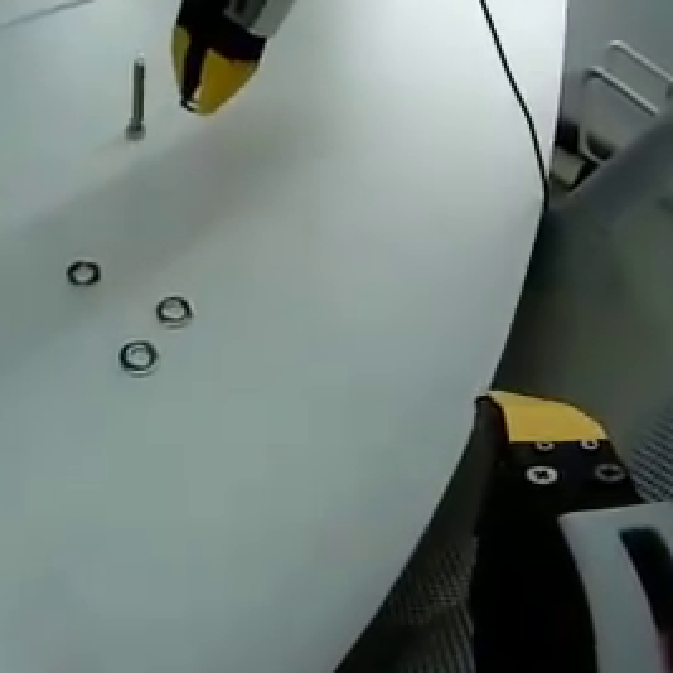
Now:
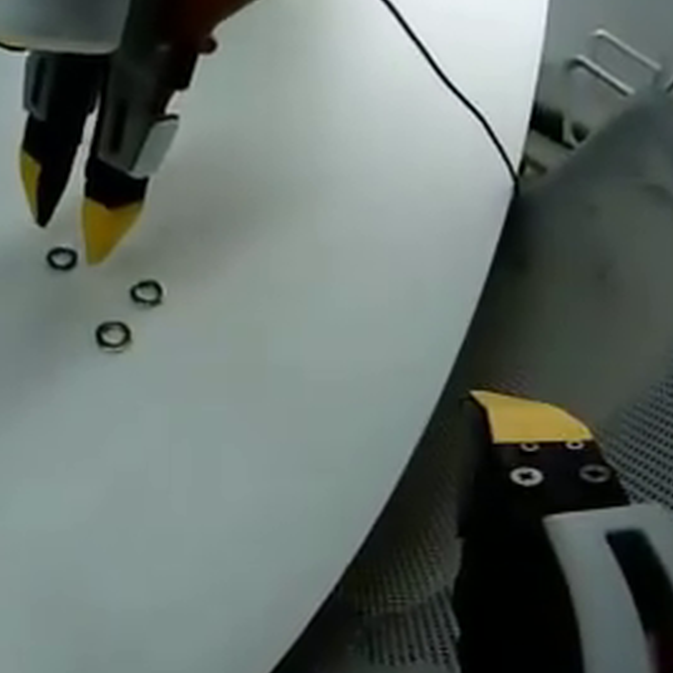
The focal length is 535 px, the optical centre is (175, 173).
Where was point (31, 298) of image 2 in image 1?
[49, 311]
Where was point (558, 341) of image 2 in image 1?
[590, 360]
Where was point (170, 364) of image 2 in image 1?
[197, 384]
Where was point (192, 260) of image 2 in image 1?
[220, 274]
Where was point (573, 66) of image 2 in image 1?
[590, 77]
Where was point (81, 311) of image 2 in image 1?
[104, 329]
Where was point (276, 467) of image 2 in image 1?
[309, 494]
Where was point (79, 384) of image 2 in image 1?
[97, 401]
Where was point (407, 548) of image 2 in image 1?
[441, 575]
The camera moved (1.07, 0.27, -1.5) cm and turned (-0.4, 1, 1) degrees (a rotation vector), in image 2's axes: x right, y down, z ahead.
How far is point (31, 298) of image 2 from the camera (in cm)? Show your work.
Same point in image 1: (49, 311)
Lens distortion: too large to triangulate
Depth ≈ 28.0 cm
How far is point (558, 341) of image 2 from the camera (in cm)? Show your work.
Same point in image 1: (590, 360)
Lens distortion: too large to triangulate
Depth ≈ 24.8 cm
